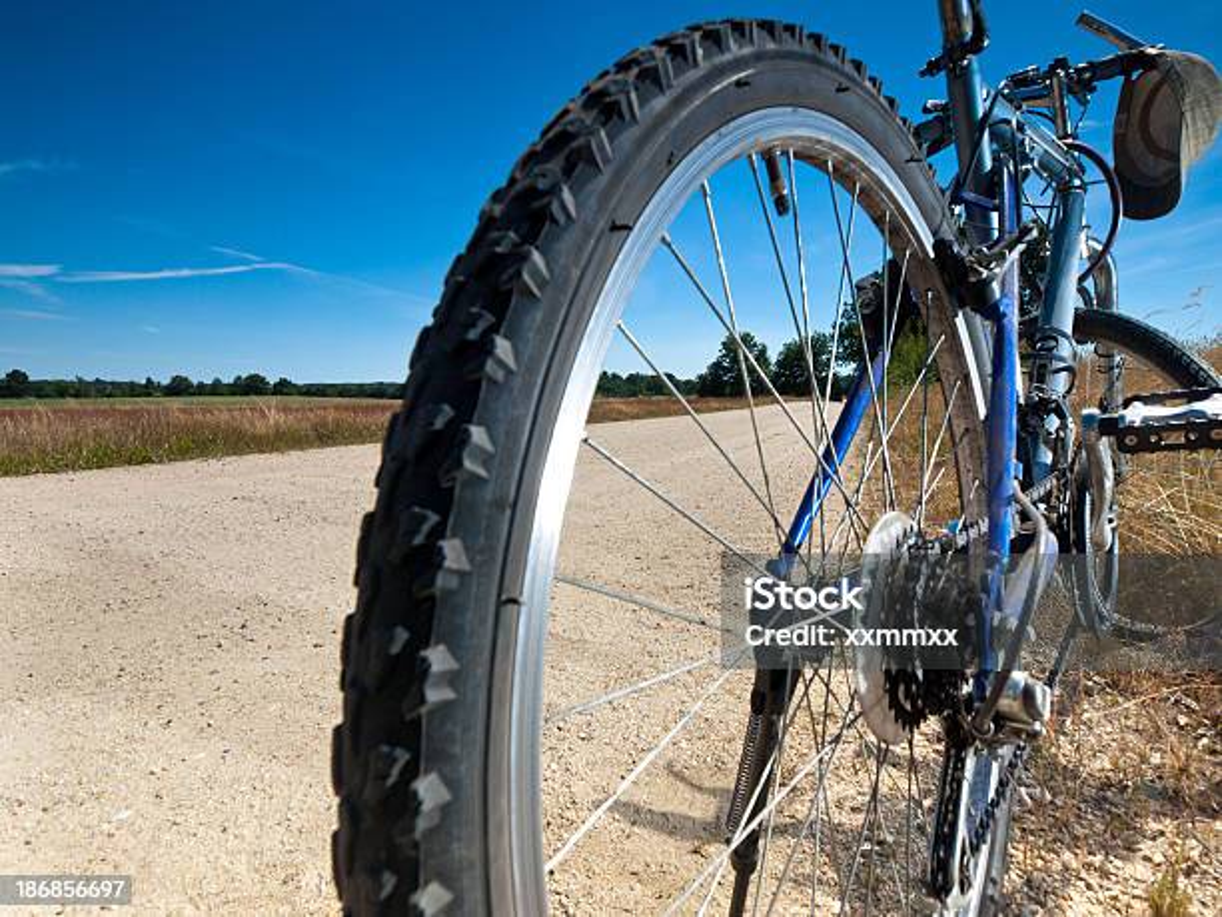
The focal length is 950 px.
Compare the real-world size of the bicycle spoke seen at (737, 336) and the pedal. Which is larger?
the bicycle spoke
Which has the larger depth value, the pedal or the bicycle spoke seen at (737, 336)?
the pedal
